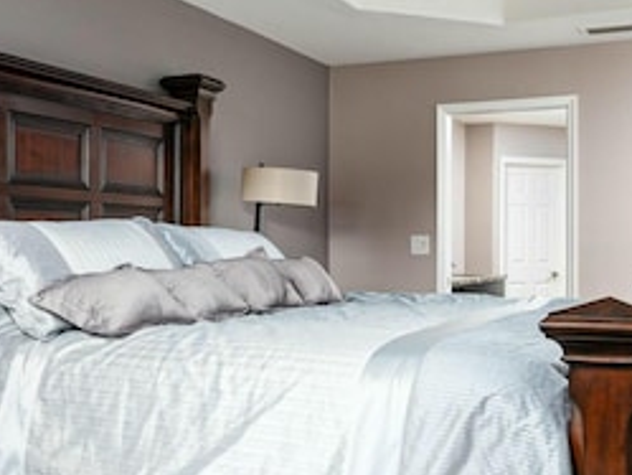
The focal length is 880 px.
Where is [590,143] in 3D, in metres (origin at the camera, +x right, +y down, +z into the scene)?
(1.67, -0.57, 5.35)

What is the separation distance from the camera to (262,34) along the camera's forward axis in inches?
203

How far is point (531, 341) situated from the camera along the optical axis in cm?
219

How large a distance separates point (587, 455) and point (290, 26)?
147 inches

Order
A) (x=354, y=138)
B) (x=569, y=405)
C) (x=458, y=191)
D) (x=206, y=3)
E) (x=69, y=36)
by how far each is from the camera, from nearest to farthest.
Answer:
1. (x=569, y=405)
2. (x=69, y=36)
3. (x=206, y=3)
4. (x=354, y=138)
5. (x=458, y=191)

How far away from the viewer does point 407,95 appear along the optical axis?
5880mm

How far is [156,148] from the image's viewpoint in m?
4.11

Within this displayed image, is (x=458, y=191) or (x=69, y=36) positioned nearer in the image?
(x=69, y=36)

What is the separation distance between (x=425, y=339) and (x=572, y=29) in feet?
11.1

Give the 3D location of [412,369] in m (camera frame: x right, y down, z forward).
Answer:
(0.21, 0.29, 1.89)

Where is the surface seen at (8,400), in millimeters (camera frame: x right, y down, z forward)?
(-795, 422, 2284)

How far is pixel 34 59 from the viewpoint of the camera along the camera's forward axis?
3467mm

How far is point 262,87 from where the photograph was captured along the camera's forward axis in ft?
17.0

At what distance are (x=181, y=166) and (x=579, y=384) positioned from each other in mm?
2849

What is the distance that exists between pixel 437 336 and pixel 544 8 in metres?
3.16

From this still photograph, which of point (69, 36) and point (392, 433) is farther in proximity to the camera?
point (69, 36)

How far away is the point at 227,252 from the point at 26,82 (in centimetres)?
104

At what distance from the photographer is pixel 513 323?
8.69ft

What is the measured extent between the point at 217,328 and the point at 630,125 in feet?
12.1

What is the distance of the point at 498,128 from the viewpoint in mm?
8824

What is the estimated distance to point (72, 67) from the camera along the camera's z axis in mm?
3658

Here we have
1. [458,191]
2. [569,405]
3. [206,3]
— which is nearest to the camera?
[569,405]

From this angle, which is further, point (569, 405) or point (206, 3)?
point (206, 3)
